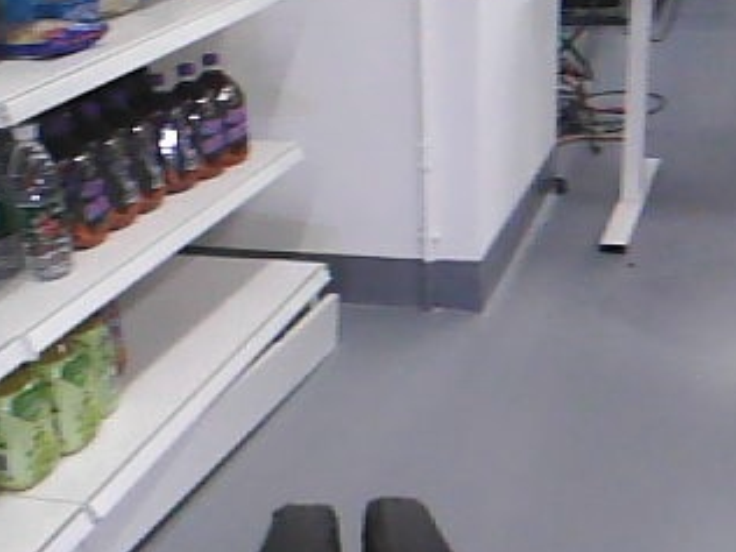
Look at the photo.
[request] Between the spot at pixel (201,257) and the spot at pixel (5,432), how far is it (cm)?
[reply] Just about 75.5 cm.
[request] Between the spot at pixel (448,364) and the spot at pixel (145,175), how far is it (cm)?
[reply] Just about 63.5 cm.
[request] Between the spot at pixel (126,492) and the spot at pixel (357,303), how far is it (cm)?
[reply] Just about 84.4 cm.
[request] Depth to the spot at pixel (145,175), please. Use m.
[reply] I'd estimate 1.861 m.
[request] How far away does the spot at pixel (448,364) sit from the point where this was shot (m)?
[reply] About 2.076 m.
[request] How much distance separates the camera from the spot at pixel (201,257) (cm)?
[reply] Estimated at 224.1 cm.
